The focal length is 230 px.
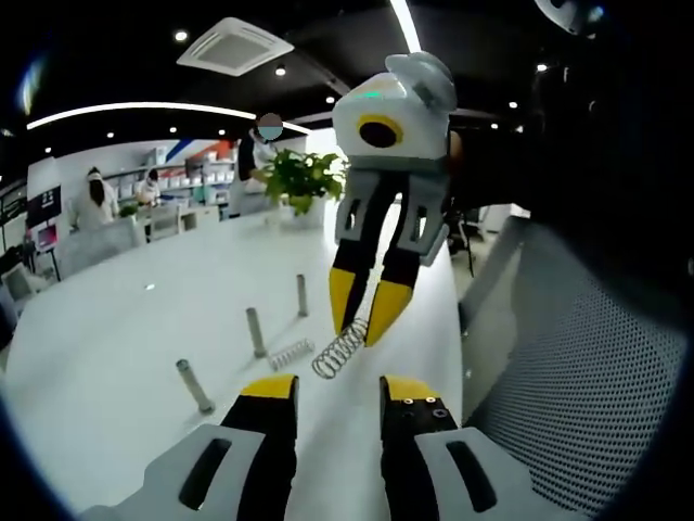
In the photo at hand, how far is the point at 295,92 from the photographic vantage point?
3.193m

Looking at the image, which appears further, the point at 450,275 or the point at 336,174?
the point at 336,174

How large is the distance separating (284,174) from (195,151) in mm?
4341

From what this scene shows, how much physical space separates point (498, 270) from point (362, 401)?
0.250 m

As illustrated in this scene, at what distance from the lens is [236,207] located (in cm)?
147.7

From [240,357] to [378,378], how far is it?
0.151 m

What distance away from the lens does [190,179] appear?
10.819 ft

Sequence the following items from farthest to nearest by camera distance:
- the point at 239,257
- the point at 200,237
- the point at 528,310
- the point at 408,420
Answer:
the point at 200,237, the point at 239,257, the point at 528,310, the point at 408,420

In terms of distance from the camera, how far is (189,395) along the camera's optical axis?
0.159 m

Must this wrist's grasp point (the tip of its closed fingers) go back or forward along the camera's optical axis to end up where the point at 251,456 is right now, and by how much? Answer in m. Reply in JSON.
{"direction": "back", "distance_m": 0.070}

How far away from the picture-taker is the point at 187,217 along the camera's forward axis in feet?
8.254

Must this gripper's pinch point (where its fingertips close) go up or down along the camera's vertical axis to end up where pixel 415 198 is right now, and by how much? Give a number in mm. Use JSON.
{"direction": "up", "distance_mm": 107}

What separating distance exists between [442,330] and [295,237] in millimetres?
607

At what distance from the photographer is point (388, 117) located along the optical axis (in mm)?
107

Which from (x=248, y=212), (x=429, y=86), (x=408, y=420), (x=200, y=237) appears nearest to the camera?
(x=408, y=420)

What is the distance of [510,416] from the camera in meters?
0.123

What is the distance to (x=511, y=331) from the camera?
0.195m

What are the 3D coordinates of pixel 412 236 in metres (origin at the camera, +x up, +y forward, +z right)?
(0.021, 0.147, 0.045)

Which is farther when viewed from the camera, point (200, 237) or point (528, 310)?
point (200, 237)

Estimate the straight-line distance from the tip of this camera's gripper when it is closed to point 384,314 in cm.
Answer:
4.6

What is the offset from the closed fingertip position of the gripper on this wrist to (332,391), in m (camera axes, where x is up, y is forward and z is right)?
(-0.053, 0.073, -0.014)

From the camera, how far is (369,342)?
5.81 inches

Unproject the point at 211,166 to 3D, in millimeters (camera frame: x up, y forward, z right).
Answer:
(1953, 3578, -2538)

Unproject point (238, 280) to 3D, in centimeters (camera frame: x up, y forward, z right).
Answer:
(-2.4, 42.1, -21.0)

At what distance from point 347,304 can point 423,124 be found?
12.5 centimetres

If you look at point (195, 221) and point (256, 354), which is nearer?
point (256, 354)

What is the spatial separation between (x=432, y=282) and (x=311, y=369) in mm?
292
